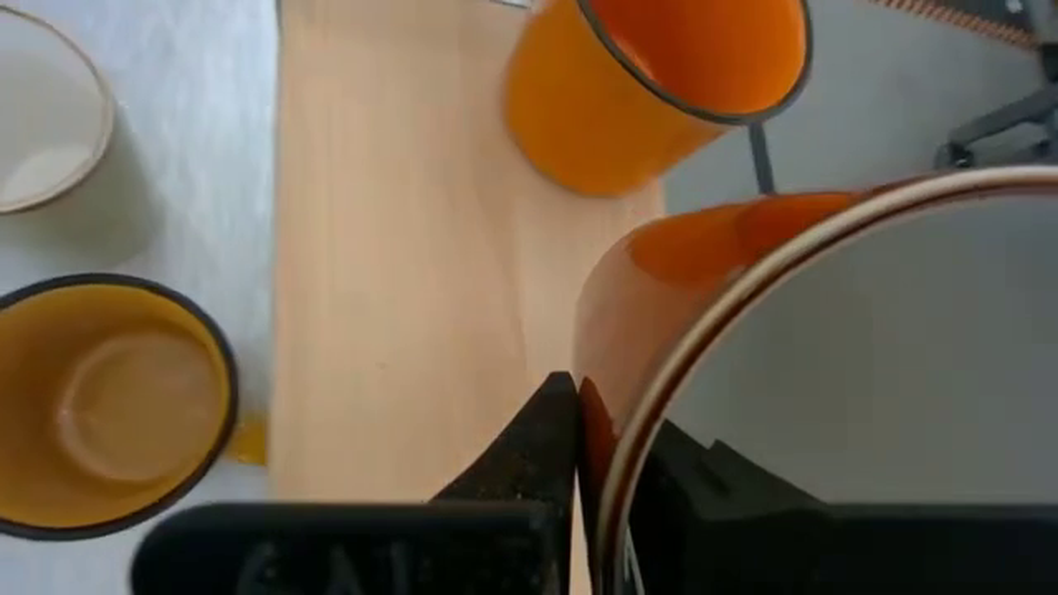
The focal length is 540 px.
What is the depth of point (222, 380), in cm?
24.8
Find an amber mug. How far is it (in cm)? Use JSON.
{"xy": [637, 75], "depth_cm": 18.0}
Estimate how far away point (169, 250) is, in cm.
33.2
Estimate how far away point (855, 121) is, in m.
1.93
